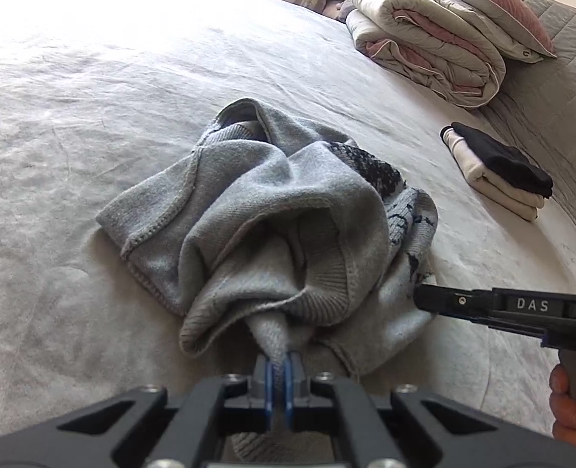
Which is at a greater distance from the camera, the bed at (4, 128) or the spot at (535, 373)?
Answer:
The spot at (535, 373).
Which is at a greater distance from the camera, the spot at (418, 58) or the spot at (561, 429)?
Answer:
The spot at (418, 58).
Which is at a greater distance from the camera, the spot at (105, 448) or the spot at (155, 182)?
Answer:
The spot at (155, 182).
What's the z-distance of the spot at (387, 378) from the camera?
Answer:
22.1 centimetres.
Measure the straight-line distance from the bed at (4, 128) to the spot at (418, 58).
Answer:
108.9 centimetres.
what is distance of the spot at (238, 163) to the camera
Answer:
23.9 centimetres.
